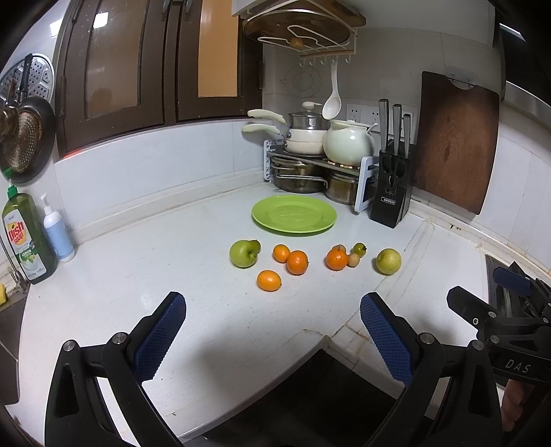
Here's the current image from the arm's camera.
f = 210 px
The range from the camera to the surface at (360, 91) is 58.4 centimetres.
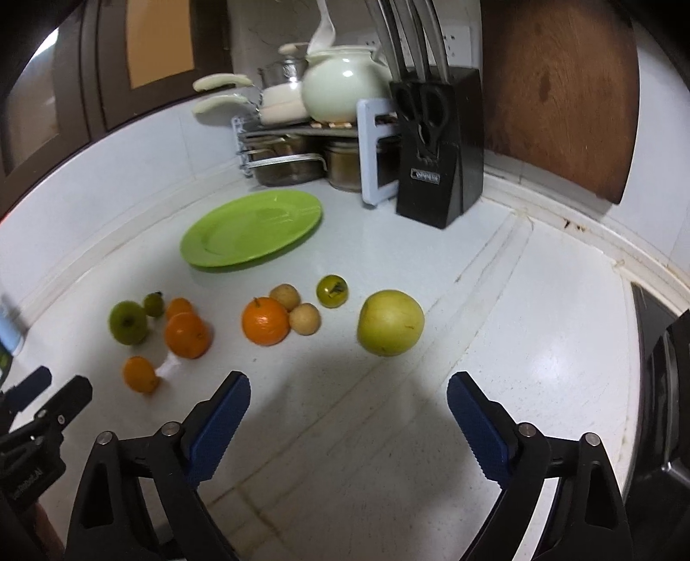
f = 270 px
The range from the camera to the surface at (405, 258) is 30.0 centimetres.
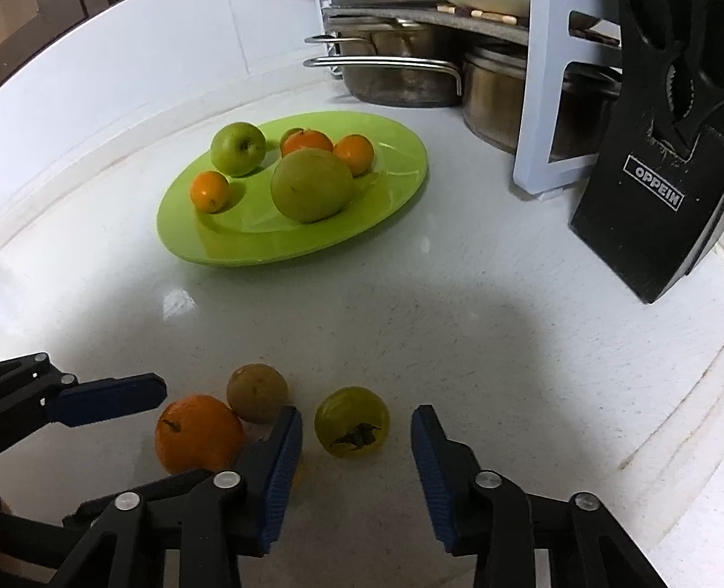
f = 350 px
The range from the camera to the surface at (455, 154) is 28.5 centimetres.
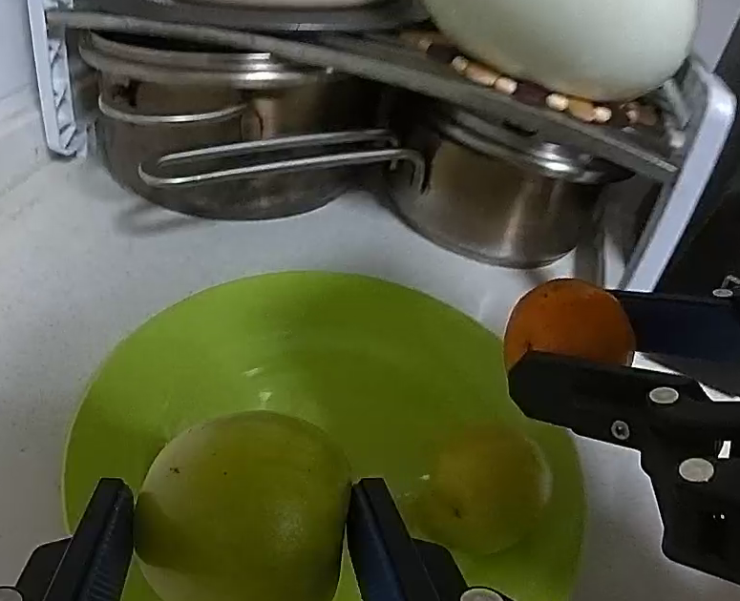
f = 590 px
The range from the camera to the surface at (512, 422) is 26.9 centimetres.
